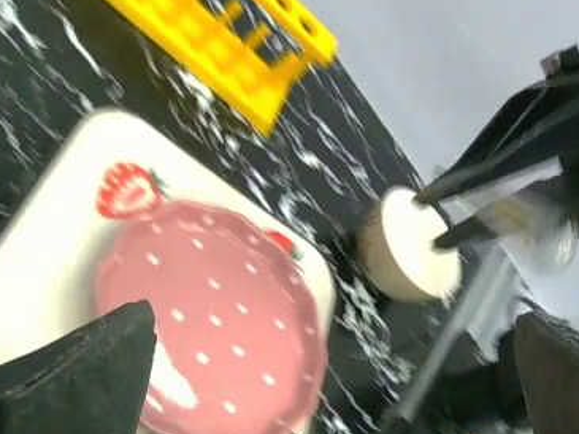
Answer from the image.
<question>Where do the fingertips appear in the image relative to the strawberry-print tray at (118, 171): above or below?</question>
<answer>The fingertips appear below the strawberry-print tray at (118, 171) in the image.</answer>
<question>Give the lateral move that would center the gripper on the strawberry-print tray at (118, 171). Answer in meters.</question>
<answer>The horizontal offset in the image from the tool tip to the strawberry-print tray at (118, 171) is 0.172 m to the left.</answer>
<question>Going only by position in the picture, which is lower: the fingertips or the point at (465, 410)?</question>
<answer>The point at (465, 410) is lower in the picture.</answer>
